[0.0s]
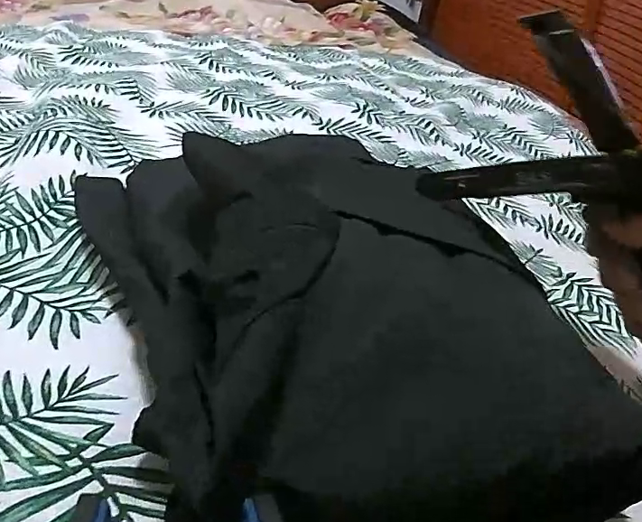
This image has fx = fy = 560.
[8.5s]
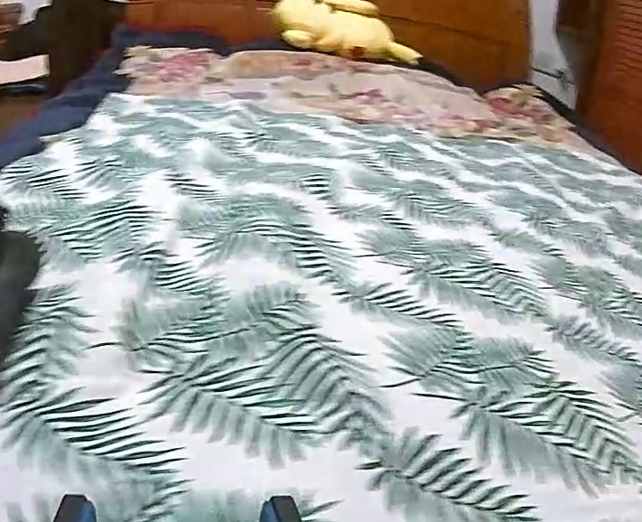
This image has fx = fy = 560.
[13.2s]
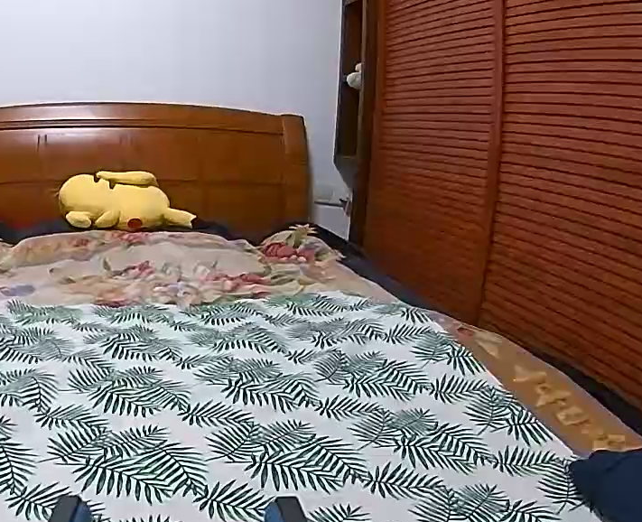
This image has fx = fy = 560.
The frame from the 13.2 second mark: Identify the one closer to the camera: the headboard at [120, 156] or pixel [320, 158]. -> Measured from the camera, the closer of the headboard at [120, 156] and pixel [320, 158] is the headboard at [120, 156].
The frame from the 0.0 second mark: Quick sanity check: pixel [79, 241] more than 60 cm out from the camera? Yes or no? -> No
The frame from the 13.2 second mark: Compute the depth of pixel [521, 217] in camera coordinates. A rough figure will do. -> Seen from the camera, pixel [521, 217] lies at a depth of 128 cm.
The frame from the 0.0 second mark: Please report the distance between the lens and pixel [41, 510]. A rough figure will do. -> From where the picture was taken, pixel [41, 510] is about 15 cm away.
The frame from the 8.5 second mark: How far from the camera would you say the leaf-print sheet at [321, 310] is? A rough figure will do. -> The depth of the leaf-print sheet at [321, 310] is 42 cm.
